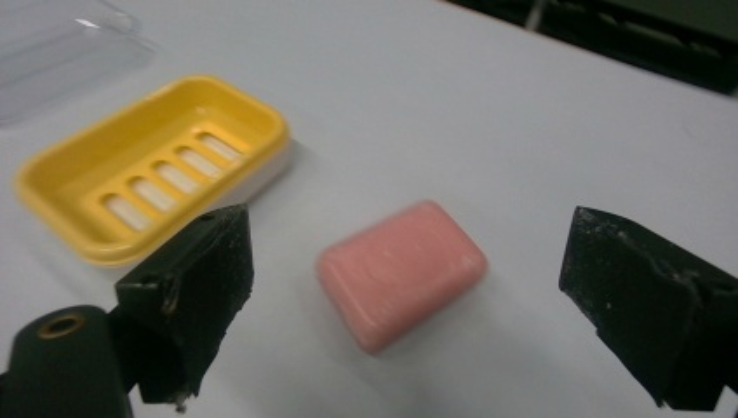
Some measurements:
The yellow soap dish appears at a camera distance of 8.5 inches.
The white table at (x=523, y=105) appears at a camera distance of 12.8 inches.
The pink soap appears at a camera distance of 7.3 inches.
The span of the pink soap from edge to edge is 2.2 inches.
